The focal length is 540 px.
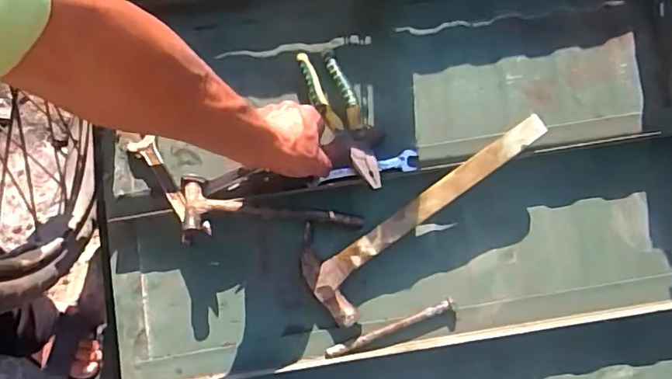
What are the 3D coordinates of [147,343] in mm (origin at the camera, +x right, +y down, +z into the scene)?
(-226, 185, 645)

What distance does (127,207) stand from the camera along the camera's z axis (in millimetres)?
655

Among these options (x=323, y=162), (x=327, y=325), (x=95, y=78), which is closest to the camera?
(x=95, y=78)

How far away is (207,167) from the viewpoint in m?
0.67

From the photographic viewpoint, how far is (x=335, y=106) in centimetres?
64.1

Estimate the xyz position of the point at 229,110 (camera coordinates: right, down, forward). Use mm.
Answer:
(-89, -66, 449)

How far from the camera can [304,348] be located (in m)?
0.64

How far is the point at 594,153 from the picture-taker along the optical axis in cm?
67.0

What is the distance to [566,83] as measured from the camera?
26.71 inches

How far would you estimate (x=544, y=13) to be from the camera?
676mm

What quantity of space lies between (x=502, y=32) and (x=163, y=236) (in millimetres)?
492

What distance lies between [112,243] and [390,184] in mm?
343

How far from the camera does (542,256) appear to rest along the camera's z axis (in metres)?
0.65

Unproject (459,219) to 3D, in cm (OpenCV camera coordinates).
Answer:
(15.2, 3.7, 66.0)

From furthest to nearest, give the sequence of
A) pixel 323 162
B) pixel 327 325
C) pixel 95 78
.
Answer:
pixel 327 325 > pixel 323 162 > pixel 95 78

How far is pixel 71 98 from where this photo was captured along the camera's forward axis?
0.35m

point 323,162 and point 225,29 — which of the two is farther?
point 225,29

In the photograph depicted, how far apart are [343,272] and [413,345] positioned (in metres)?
0.12

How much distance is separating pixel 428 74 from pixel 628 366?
42.7 centimetres

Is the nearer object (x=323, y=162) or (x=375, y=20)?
(x=323, y=162)

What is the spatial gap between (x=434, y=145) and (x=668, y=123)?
11.54 inches

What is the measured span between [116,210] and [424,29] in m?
0.45

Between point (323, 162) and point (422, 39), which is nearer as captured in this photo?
point (323, 162)
